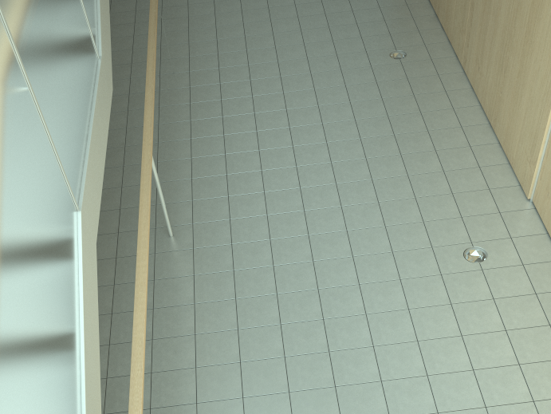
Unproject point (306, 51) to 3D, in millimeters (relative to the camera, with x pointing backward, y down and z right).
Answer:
(-8263, -1634, 351)

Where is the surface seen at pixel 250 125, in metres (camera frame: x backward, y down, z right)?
(-7.19, -0.76, -0.24)

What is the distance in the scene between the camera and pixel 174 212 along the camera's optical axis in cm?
621

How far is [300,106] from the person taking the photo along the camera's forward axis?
7.39 metres

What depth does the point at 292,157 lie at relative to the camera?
671 cm

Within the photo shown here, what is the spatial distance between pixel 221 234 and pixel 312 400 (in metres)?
1.94

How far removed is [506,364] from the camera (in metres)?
4.57

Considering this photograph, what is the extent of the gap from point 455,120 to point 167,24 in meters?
3.86

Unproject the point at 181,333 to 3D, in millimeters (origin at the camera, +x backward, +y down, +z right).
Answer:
(-5063, 920, -710)

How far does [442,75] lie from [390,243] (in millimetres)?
2660

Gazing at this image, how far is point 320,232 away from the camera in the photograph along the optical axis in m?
5.84

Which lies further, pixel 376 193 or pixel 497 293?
pixel 376 193

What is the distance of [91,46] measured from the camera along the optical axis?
461 cm

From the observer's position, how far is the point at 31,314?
259 centimetres

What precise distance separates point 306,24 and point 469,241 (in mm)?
4072

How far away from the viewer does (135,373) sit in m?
3.69

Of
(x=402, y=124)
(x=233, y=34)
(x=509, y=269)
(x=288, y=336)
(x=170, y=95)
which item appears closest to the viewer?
(x=288, y=336)

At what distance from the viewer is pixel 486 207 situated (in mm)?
5926

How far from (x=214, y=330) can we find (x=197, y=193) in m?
1.70

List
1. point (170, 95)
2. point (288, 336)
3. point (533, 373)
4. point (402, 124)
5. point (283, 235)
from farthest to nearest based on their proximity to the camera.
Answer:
point (170, 95)
point (402, 124)
point (283, 235)
point (288, 336)
point (533, 373)

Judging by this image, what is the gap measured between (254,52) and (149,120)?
291 centimetres

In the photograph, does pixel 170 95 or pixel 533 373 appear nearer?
pixel 533 373

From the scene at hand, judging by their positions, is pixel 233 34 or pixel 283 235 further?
pixel 233 34
